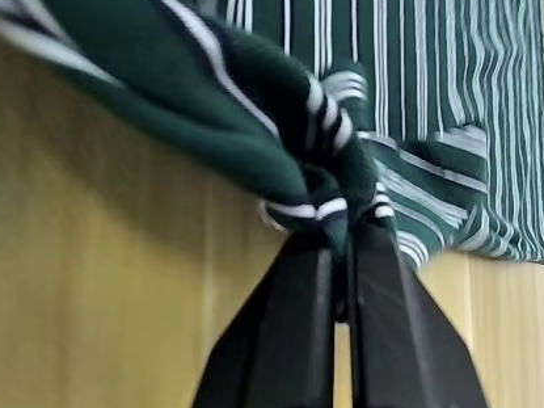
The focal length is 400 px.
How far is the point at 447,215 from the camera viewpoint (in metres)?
0.20

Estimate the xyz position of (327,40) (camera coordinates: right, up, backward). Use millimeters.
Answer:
(22, 67, -160)

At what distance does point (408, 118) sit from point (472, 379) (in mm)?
155

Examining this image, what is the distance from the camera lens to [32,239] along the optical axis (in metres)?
0.09

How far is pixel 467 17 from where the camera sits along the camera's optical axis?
246mm

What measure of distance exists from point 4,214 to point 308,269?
0.07 m

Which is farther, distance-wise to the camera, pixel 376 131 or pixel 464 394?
pixel 376 131

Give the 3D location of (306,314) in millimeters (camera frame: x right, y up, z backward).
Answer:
(6, -18, -65)

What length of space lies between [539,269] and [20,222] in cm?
35.5

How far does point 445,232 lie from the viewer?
0.641 ft

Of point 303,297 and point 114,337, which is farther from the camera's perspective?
point 114,337

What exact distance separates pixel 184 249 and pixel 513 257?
252 mm

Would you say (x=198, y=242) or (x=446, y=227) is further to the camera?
(x=446, y=227)

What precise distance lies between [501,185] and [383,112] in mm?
147

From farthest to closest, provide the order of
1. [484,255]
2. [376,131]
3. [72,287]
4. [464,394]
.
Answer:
[484,255] → [376,131] → [72,287] → [464,394]

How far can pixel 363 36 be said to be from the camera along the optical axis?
17.8 cm

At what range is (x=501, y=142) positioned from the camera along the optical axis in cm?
27.6

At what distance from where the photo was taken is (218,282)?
12.6 cm

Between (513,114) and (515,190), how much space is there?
0.06 m

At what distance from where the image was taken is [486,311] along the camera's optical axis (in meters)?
0.24

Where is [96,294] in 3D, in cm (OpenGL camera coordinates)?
(-4.3, -2.2, -10.2)

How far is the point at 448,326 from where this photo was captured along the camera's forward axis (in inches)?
2.52

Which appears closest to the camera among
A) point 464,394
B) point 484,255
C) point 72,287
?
point 464,394
